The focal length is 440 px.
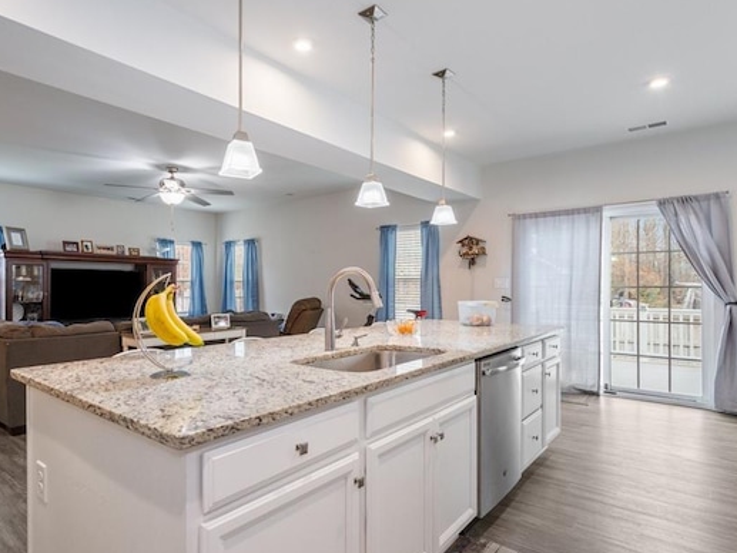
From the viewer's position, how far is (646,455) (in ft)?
10.9

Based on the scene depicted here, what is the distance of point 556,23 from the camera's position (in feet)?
8.84

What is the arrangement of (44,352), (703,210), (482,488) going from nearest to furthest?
(482,488)
(44,352)
(703,210)

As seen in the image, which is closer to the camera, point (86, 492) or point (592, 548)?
point (86, 492)

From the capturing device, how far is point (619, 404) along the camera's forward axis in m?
4.69

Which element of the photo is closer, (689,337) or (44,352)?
(44,352)

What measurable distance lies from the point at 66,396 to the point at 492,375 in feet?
6.18

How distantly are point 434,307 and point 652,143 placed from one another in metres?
2.96

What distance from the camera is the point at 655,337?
493cm

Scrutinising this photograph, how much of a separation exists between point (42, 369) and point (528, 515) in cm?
244

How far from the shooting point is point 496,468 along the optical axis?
7.76ft

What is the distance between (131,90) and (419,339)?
216 cm

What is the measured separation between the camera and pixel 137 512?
1.07m

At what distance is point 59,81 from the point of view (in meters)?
2.24

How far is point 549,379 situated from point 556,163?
118 inches

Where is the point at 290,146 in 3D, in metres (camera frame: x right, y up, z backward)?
(-0.61, 1.01, -3.40)

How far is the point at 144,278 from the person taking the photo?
7367 millimetres

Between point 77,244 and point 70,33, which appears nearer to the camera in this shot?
point 70,33

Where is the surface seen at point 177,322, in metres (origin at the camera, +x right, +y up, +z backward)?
(-0.66, -0.16, -1.48)

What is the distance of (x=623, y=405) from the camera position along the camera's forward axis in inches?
182

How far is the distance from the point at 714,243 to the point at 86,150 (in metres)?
6.43

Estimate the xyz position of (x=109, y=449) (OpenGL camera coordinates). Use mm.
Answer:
(-707, -471, -1150)

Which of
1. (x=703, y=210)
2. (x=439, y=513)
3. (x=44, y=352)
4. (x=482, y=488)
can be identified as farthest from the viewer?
(x=703, y=210)
